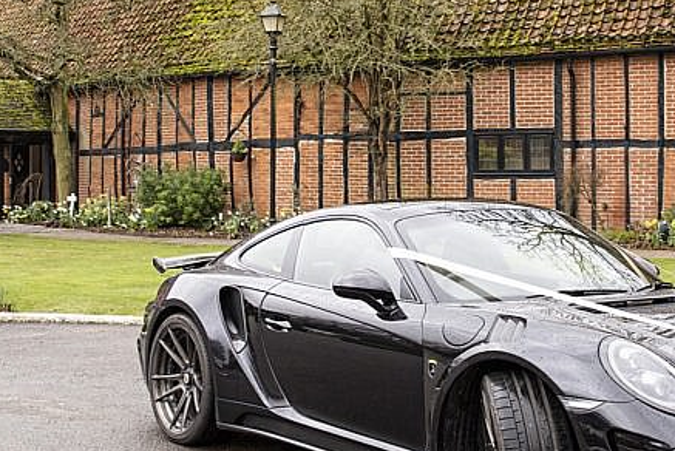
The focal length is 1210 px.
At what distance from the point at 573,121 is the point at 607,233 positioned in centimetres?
225

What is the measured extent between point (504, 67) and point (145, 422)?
16.2 meters

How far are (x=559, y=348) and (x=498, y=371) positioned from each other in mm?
306

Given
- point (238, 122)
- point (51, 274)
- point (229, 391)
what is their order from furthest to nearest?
point (238, 122)
point (51, 274)
point (229, 391)

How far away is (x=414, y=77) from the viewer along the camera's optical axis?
2331 centimetres

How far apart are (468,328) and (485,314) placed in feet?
0.33

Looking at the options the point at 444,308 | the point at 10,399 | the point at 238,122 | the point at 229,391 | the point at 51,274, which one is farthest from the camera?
the point at 238,122

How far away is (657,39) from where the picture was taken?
20.5m

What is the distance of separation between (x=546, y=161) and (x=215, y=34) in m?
8.69

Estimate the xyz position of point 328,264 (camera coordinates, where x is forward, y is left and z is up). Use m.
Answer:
(6.09, 0.05, -0.19)

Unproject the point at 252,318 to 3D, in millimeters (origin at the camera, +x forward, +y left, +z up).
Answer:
(6303, 442, -481)

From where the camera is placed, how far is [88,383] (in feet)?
28.4

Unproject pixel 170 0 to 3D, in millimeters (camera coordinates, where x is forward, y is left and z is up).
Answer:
(29298, 4098, 5518)

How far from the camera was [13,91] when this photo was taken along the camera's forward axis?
100 ft

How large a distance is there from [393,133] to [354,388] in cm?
1835

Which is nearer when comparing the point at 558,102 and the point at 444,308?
the point at 444,308

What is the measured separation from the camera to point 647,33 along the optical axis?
812 inches

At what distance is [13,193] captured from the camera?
1227 inches

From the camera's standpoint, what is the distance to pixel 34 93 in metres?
30.8

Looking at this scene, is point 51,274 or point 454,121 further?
point 454,121

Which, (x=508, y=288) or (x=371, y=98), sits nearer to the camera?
(x=508, y=288)

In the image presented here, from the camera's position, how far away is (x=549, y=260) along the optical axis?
19.2 feet

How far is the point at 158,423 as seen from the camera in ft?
23.4
